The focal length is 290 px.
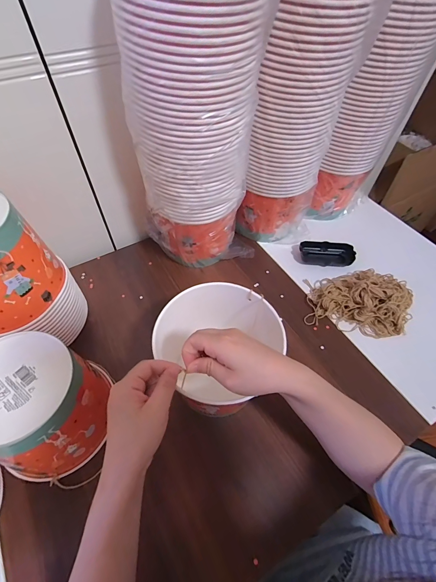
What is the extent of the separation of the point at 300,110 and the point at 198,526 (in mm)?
563

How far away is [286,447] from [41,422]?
1.025 feet

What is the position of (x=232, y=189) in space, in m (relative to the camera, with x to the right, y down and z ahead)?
(0.024, -0.162, 0.468)

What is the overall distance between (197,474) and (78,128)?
0.526m

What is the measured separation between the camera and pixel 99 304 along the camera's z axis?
545mm

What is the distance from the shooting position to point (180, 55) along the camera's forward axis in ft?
0.965

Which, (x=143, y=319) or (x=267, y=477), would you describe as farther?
(x=143, y=319)

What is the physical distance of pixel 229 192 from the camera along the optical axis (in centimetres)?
46.6

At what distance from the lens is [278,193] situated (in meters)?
0.536

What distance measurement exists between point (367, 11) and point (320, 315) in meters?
0.420

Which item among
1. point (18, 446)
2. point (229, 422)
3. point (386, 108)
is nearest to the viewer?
point (18, 446)

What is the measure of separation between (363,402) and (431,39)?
541 mm

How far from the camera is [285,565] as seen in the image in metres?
0.422

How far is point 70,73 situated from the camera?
0.393 metres

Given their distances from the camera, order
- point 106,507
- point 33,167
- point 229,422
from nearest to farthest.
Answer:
point 106,507
point 229,422
point 33,167

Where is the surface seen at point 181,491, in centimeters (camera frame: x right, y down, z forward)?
(-4.7, 25.8, 37.9)

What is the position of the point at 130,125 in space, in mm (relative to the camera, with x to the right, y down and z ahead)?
(-116, -221, 390)

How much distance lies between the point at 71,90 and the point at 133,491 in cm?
49.4

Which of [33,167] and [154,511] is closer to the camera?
[154,511]

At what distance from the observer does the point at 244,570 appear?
0.338m

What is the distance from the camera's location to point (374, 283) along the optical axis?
21.30 inches

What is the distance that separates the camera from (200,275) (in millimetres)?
593

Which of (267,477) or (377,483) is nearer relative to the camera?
(377,483)
